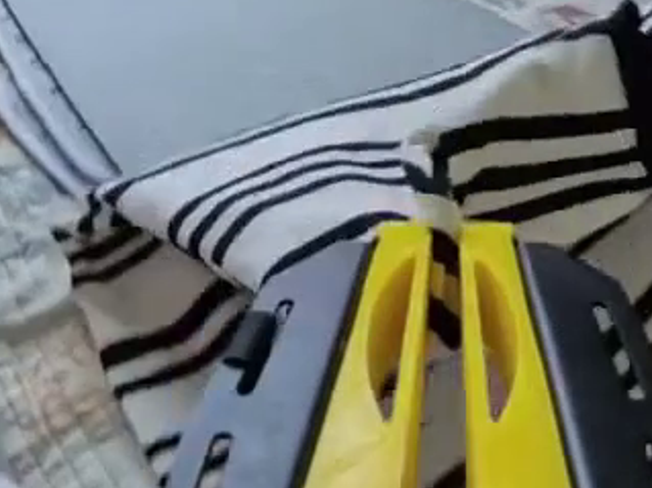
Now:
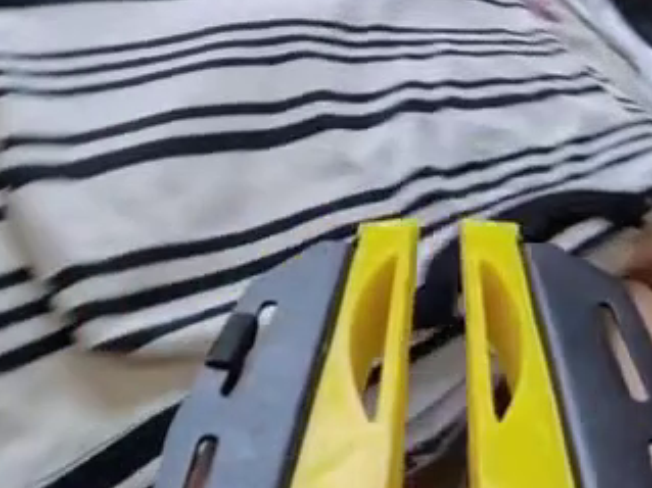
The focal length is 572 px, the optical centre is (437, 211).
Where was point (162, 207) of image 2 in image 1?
hidden
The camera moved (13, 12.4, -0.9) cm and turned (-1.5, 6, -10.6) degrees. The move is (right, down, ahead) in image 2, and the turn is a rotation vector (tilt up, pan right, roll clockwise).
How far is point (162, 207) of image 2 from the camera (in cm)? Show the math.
Same point in image 1: hidden, so can't triangulate
Depth by eye ~ 25.1 cm
